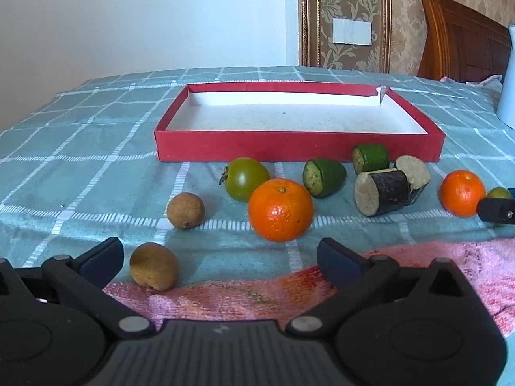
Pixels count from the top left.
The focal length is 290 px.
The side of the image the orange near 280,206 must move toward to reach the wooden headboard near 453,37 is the right.
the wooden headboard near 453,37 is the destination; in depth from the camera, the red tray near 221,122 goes farther
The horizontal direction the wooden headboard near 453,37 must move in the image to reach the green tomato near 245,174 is left.
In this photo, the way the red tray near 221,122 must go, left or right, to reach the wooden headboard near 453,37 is right.
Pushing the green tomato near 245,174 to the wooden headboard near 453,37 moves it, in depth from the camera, farther
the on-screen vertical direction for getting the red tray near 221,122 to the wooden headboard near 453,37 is up
